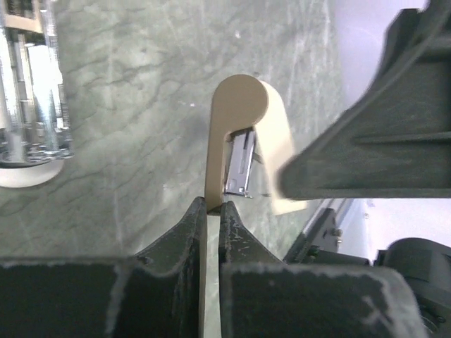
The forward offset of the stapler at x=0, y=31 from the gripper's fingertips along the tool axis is 1 cm.
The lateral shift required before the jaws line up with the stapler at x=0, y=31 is 6 cm left.
